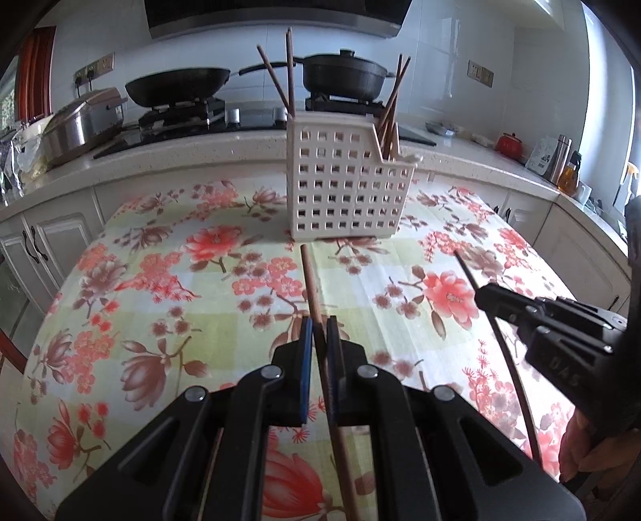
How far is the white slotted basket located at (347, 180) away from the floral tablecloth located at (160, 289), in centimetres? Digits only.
23.5

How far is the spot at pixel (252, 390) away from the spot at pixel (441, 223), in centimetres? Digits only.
40.4

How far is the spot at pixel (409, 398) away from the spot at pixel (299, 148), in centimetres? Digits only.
22.9

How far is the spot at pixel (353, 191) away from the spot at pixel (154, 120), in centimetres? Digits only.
58.2

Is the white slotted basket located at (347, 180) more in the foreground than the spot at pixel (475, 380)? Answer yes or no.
No.

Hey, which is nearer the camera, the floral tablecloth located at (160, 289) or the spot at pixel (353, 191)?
floral tablecloth located at (160, 289)

